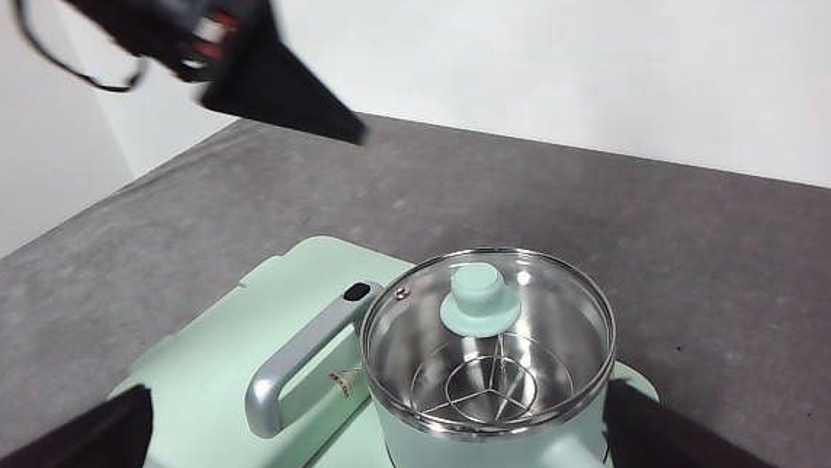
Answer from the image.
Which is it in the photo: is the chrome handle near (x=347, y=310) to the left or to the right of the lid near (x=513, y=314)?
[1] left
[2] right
[1] left

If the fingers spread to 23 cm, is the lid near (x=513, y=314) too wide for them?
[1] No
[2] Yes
[1] No

